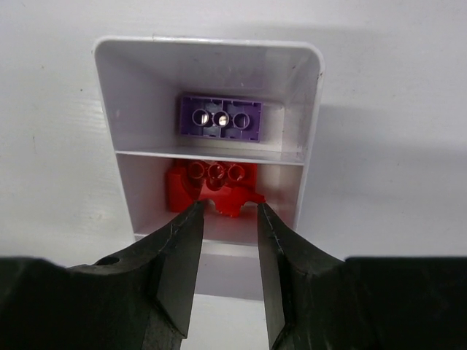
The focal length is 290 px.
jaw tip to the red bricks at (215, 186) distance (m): 0.07
